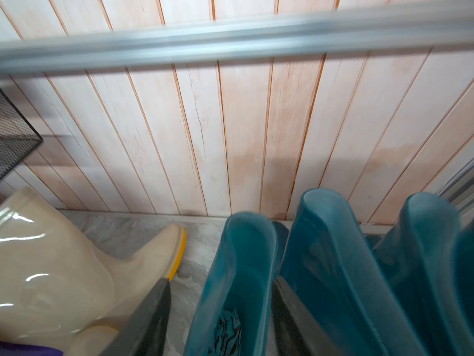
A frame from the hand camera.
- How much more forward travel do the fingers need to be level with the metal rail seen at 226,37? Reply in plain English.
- Only counting the approach direction, the metal rail seen at 226,37 is forward of the fingertip plane by 225 millimeters.
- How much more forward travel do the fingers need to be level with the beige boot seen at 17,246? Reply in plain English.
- Only counting the approach direction, the beige boot seen at 17,246 is forward of the fingertip plane by 133 millimeters.
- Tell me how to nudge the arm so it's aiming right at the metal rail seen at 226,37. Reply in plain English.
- Getting the TCP in line with the metal rail seen at 226,37 takes 3 millimeters right and 120 millimeters up.
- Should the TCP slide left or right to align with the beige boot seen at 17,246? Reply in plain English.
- To center on the beige boot seen at 17,246, the arm must translate left.
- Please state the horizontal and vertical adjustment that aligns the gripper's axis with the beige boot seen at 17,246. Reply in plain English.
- To center the beige boot seen at 17,246 on the tool axis, the gripper moves 276 millimeters left and 110 millimeters down.
